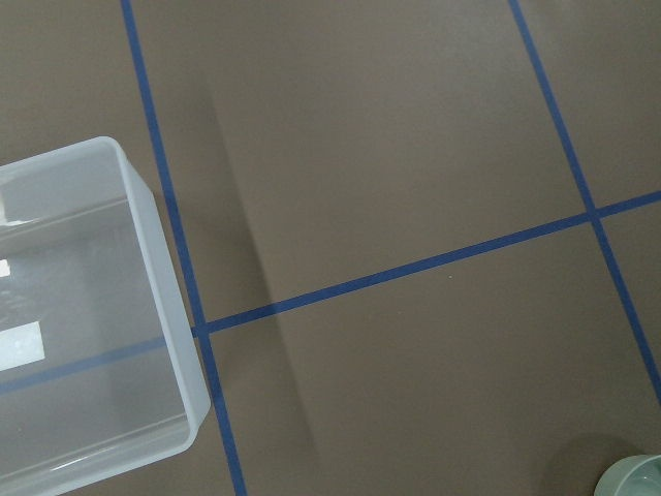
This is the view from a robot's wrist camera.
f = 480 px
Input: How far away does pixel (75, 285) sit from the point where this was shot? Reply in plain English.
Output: Looking through the camera, pixel (75, 285) is about 45.0 centimetres away.
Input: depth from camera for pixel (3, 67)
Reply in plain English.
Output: Measured from the camera, pixel (3, 67) is 48.5 centimetres away.
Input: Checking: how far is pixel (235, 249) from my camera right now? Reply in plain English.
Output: Seen from the camera, pixel (235, 249) lies at a depth of 46.4 centimetres.
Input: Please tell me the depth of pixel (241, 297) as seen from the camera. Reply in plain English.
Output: Pixel (241, 297) has a depth from the camera of 45.6 centimetres.
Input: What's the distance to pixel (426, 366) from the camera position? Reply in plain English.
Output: The camera is separated from pixel (426, 366) by 45.3 centimetres.
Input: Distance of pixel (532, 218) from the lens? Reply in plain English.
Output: The depth at pixel (532, 218) is 48.3 centimetres.
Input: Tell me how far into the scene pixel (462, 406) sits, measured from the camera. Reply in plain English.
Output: The distance between the lens and pixel (462, 406) is 44.8 centimetres.
